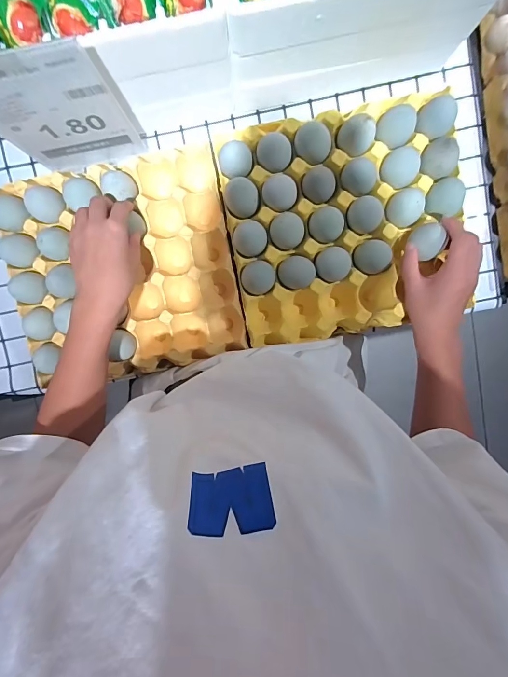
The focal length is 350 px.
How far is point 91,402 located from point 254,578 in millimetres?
266

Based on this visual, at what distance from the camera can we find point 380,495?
211mm

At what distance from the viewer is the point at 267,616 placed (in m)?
0.160

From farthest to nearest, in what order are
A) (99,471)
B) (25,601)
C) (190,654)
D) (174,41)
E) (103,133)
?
1. (103,133)
2. (174,41)
3. (99,471)
4. (25,601)
5. (190,654)

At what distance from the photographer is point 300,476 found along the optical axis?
22.7 centimetres

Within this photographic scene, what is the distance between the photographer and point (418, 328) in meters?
0.419

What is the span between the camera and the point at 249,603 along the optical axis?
6.47 inches

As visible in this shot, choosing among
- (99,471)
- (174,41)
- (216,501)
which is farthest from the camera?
(174,41)

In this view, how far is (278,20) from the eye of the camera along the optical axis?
0.361 m

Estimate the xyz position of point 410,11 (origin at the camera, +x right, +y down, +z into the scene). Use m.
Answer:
(0.166, -0.349, 0.388)

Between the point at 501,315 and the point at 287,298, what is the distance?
71.91 inches

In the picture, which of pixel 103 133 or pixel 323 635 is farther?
pixel 103 133

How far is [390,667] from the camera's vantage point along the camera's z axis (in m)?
0.144

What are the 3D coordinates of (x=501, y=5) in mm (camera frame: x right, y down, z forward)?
(328, -443, 487)

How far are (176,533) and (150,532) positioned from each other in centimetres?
1.5

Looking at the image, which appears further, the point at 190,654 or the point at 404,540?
the point at 404,540

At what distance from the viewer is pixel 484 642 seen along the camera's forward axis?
148mm

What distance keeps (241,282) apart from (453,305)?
0.814ft

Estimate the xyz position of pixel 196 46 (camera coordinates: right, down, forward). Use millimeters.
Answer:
(-61, -305, 370)

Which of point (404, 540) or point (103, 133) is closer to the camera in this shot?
point (404, 540)

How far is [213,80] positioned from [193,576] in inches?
20.21

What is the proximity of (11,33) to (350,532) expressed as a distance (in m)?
0.532

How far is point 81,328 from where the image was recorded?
0.358 meters
